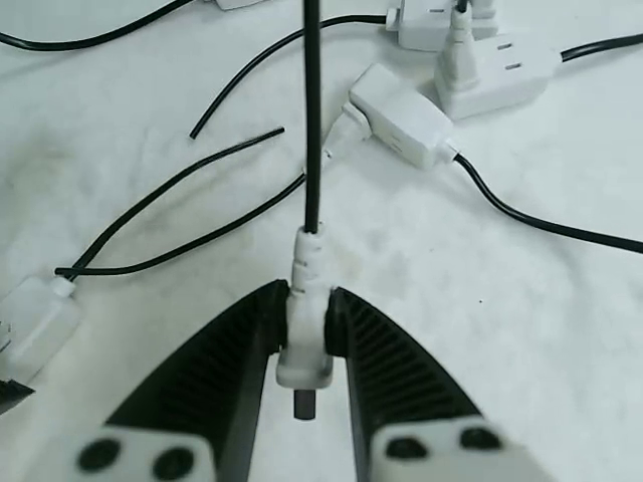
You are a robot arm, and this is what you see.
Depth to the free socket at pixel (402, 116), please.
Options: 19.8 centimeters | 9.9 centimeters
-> 19.8 centimeters
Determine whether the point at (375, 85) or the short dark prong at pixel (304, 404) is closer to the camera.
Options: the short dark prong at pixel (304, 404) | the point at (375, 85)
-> the short dark prong at pixel (304, 404)
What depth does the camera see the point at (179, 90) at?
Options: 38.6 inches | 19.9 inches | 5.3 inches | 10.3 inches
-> 10.3 inches
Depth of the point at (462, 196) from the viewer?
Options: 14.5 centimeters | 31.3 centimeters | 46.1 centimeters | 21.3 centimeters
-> 21.3 centimeters
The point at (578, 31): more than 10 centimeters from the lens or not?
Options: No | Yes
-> Yes
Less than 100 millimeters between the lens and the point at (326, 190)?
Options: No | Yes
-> No
